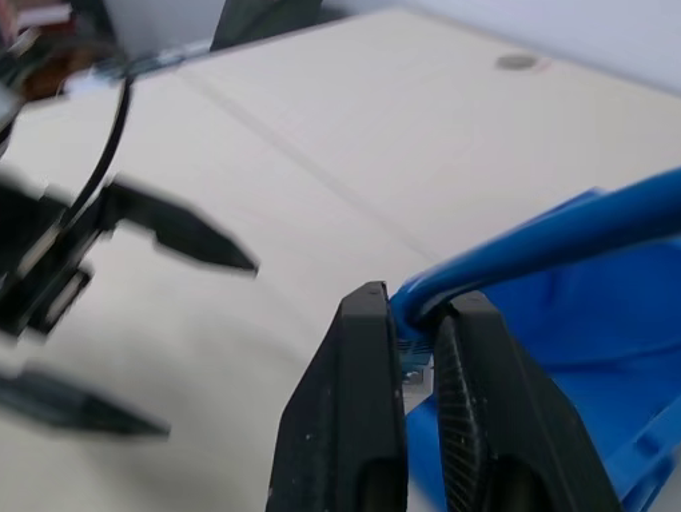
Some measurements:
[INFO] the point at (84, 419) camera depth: 17 cm
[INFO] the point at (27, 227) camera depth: 19 cm
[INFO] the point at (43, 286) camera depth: 19 cm
